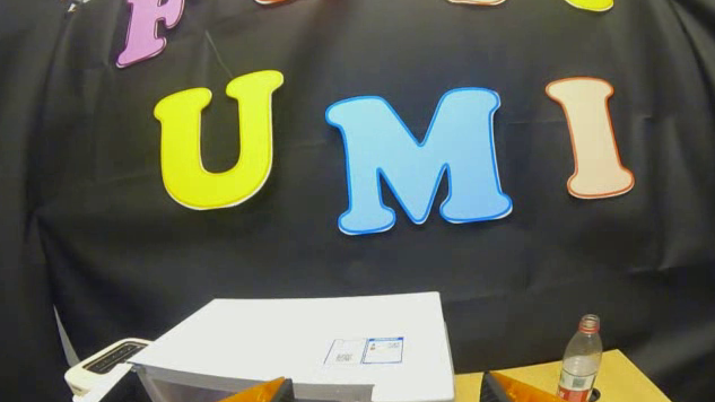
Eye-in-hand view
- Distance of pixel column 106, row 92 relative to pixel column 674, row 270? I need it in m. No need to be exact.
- They're about 1.43 metres apart.
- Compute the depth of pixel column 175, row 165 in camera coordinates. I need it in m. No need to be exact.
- It's about 0.69 metres away.
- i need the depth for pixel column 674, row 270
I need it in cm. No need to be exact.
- Depth: 56 centimetres.
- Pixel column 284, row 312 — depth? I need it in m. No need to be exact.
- Around 0.53 metres.
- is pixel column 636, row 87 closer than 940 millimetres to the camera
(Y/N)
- Y
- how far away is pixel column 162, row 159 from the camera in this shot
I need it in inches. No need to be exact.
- 27 inches, roughly.
